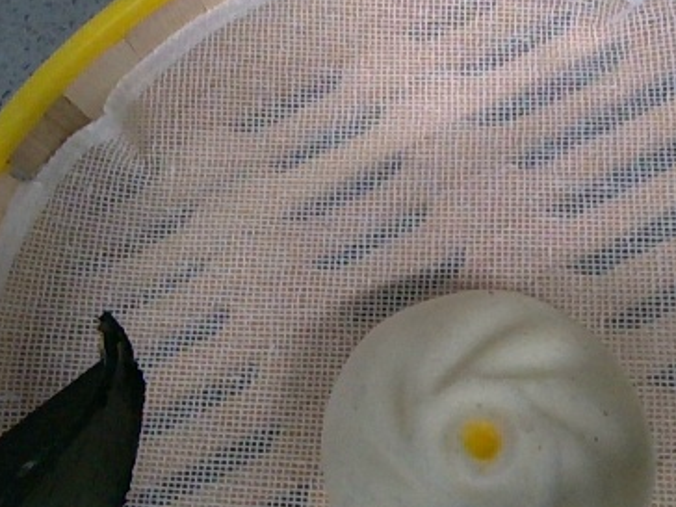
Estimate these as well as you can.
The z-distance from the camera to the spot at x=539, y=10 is 169 mm.
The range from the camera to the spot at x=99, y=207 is 169 mm.
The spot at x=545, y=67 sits 170 mm from the camera.
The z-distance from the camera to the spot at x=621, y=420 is 120 mm.
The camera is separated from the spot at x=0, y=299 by 155 mm.
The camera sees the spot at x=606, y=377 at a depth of 123 mm.
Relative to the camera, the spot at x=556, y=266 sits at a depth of 158 mm.
